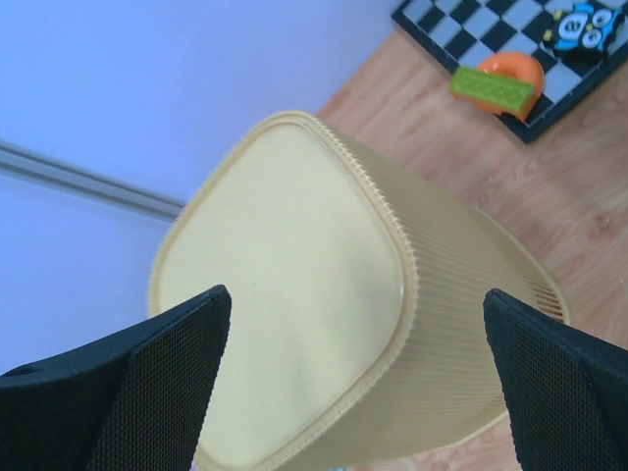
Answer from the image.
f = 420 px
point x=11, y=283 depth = 48 centimeters
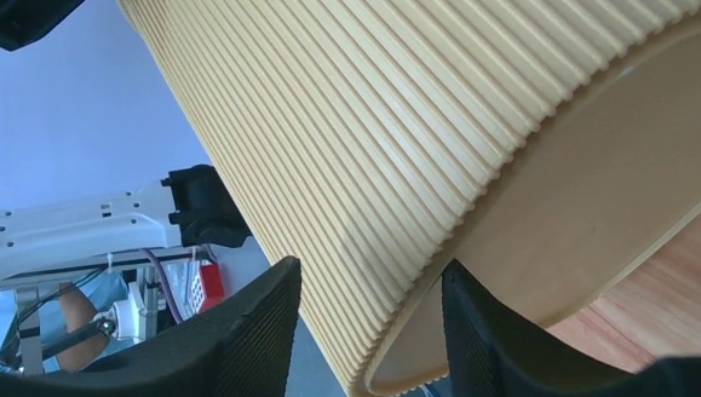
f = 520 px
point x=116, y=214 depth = 56 centimeters
